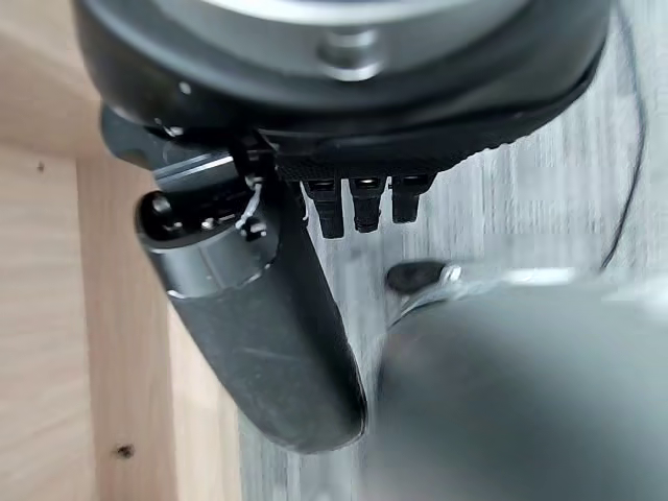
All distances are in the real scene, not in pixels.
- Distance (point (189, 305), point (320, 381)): 39 mm
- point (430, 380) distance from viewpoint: 102 mm
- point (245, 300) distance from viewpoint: 62 mm
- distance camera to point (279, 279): 64 mm
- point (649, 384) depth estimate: 75 mm
